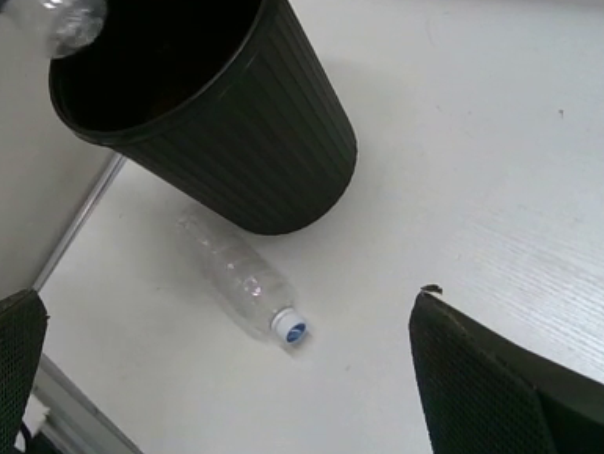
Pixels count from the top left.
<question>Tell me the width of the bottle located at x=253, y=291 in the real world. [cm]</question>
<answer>6.9 centimeters</answer>
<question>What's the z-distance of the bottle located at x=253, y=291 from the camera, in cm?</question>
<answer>68.4 centimeters</answer>
